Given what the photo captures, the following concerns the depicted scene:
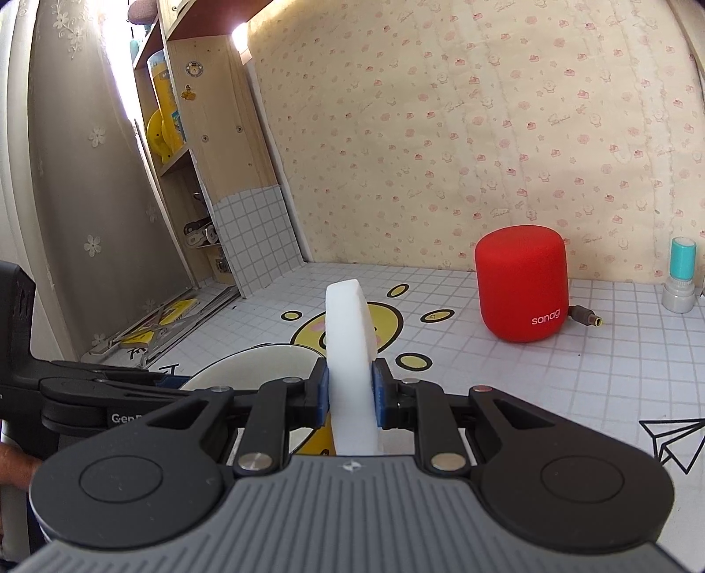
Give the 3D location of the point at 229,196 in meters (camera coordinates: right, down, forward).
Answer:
(-0.191, -0.140, 0.470)

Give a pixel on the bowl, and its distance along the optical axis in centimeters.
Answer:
[260,366], 20.9 centimeters

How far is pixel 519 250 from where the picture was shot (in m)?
0.218

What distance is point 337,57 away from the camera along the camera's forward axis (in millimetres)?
345

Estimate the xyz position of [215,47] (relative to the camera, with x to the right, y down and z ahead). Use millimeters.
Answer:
(-231, -401, 405)

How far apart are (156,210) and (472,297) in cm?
59.7

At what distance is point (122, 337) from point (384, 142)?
523 mm

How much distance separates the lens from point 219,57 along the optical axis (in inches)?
16.33

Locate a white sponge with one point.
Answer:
(348,335)

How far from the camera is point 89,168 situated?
1.338ft

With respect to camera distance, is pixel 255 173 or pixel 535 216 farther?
pixel 255 173

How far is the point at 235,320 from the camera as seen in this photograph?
1.435 ft

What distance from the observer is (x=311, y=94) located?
396 millimetres

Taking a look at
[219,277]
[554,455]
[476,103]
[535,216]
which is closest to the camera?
[554,455]

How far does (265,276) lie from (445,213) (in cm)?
30.5

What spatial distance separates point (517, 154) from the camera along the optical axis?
0.921 ft

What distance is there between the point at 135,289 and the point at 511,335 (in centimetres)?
63.5

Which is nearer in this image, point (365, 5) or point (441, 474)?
point (441, 474)

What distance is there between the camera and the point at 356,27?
1.014ft
